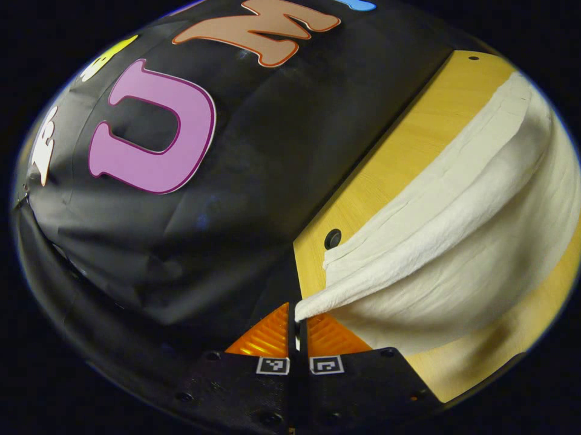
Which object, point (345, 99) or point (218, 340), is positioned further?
point (218, 340)

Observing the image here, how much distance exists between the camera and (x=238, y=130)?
32.7cm

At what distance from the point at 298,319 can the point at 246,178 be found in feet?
1.10

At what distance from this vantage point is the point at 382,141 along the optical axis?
0.42 metres

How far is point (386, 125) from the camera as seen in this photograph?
407mm

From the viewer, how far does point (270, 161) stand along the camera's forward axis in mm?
389

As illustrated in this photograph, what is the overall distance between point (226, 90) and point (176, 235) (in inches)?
14.33

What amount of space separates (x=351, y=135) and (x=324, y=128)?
76 millimetres

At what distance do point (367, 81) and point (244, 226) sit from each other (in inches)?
19.33

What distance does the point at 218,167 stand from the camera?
35.2 centimetres

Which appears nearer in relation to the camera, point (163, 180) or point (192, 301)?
point (163, 180)

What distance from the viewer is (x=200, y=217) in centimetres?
38.8

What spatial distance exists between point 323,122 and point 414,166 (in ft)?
0.71

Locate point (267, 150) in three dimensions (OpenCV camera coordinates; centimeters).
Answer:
(-4.7, -15.6, 37.2)

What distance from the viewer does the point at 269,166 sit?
39.3 cm

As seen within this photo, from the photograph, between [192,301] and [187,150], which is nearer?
[187,150]

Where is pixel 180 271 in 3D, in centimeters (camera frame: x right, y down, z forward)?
(-28.5, 15.6, 42.2)

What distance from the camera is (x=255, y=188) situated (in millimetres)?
407

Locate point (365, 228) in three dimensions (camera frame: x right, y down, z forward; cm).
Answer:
(14.2, 2.3, 34.9)

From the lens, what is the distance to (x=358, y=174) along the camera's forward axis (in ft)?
1.48

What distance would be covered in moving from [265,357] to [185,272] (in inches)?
17.99
